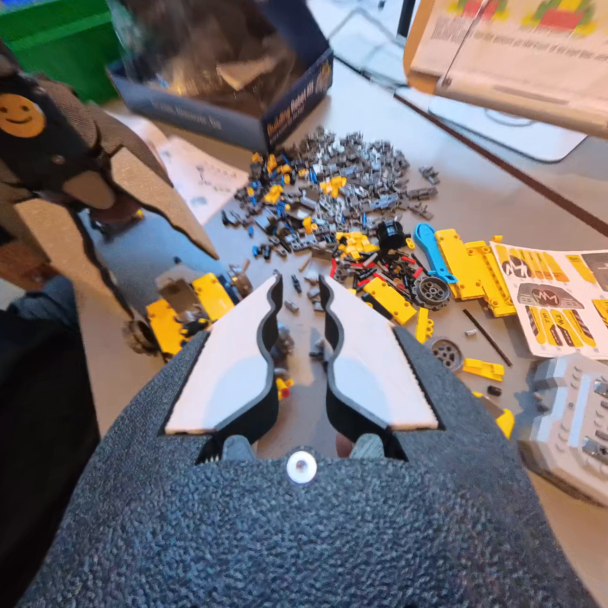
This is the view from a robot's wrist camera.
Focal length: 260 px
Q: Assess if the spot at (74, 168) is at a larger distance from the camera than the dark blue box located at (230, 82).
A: no
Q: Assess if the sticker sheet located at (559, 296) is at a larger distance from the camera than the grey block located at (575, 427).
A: yes
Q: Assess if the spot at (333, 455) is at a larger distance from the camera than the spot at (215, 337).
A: yes
